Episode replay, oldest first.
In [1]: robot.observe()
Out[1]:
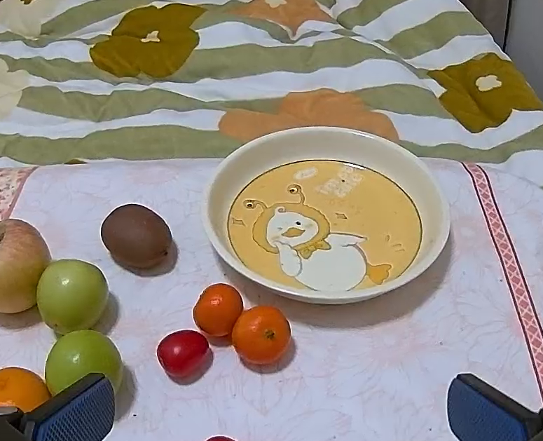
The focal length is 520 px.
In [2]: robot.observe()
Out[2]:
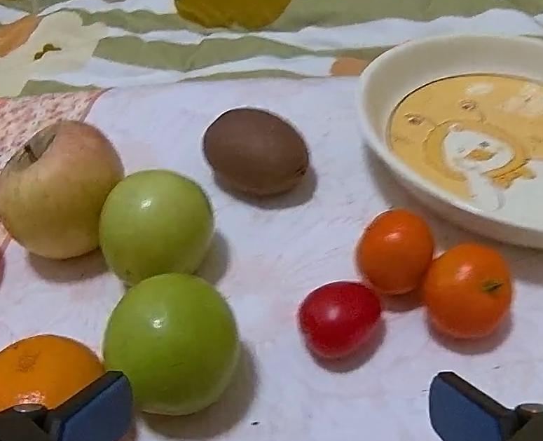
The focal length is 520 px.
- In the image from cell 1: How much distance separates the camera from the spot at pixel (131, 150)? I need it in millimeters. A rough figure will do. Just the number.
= 799
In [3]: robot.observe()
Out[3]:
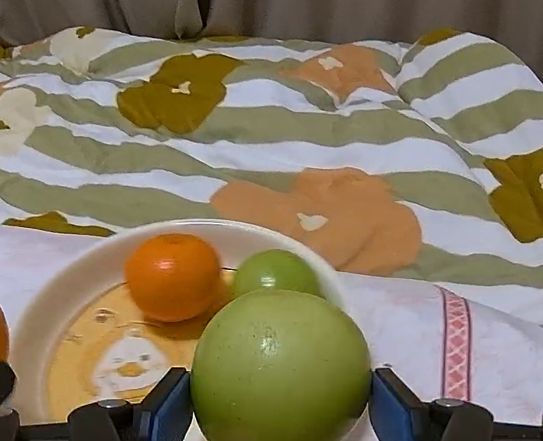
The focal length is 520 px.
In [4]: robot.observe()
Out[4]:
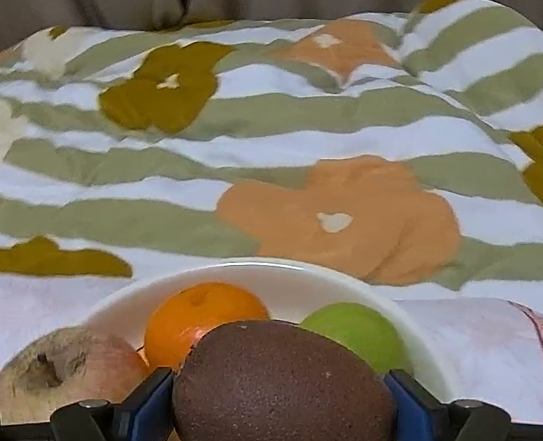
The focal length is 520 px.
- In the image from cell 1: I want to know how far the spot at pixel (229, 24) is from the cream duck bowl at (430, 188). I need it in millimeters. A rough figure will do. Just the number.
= 689
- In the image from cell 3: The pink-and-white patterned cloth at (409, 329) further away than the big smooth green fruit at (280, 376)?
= yes
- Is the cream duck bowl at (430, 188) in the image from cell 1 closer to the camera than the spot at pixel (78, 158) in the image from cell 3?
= yes
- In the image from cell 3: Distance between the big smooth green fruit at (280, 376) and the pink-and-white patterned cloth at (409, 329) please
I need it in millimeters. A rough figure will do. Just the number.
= 198
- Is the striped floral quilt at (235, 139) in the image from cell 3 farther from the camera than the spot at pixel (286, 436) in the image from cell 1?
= yes
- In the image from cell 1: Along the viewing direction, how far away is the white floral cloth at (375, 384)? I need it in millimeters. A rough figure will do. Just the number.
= 327
